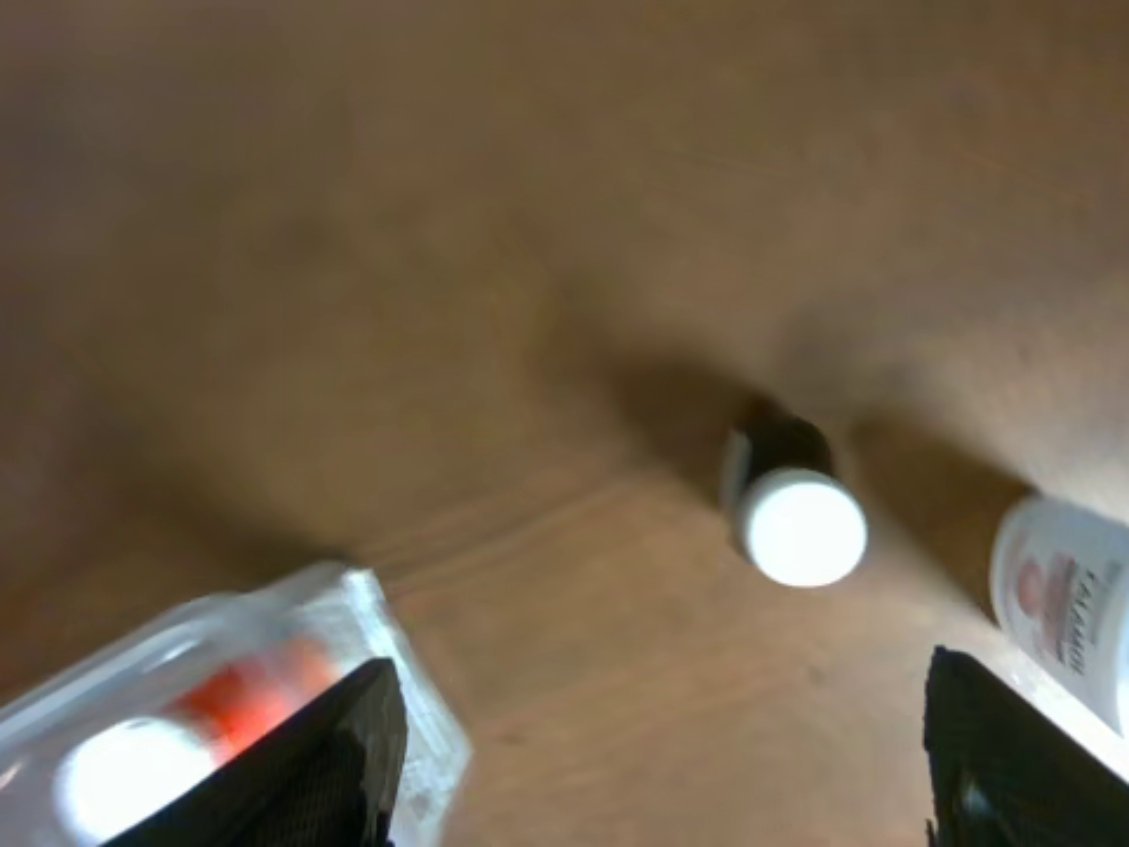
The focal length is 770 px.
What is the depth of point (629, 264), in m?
0.31
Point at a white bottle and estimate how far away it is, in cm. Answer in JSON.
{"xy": [1109, 603], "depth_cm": 22.6}
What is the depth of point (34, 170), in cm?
32.8
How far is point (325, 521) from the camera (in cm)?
33.2
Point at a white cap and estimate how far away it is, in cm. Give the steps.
Position in the image: (800, 521)
Edges: (739, 528), (866, 528)
Apparent size = 866 − 739 = 127 px
Actual size ≈ 3.4 cm
Depth = focal length × actual size / apparent size = 770 × 3.4 / 127 = 20.6 cm
